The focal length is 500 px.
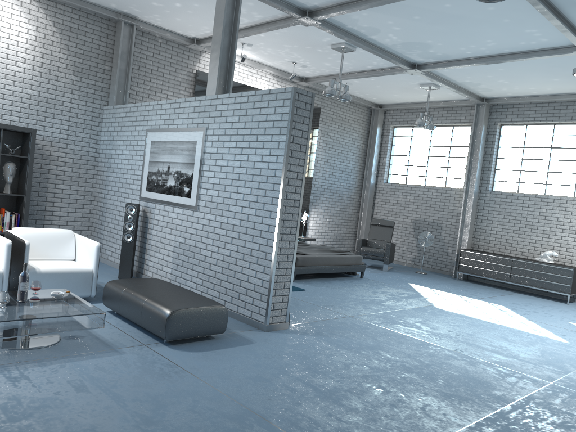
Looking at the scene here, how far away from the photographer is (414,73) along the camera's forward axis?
9062mm

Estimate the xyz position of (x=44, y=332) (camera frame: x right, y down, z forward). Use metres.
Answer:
(-1.83, 0.88, 3.75)

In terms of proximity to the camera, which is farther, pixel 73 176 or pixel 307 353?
pixel 73 176

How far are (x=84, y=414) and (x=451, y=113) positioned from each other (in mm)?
10707

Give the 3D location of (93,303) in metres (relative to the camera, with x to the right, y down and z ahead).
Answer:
(-2.11, 0.95, 5.42)

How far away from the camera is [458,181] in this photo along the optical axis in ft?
38.3

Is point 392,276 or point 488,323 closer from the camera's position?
point 488,323

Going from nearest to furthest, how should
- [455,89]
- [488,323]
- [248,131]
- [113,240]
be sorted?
[248,131], [488,323], [113,240], [455,89]

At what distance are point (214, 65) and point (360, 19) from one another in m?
2.38

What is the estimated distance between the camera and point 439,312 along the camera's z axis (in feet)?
23.4

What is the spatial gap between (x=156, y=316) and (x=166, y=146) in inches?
118

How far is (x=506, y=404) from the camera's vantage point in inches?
153

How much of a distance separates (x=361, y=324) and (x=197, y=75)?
5.70 m

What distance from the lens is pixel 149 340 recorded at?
4402 millimetres

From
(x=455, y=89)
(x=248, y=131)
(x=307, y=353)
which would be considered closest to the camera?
(x=307, y=353)

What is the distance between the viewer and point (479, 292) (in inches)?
370

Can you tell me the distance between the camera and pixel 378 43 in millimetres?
8002

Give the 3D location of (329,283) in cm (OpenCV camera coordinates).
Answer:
(71, 115, 845)

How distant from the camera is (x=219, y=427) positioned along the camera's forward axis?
9.72 ft

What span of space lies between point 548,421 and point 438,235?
8345 mm

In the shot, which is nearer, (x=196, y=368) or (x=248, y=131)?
(x=196, y=368)

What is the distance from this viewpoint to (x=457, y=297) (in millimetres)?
8544

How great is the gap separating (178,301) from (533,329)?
193 inches
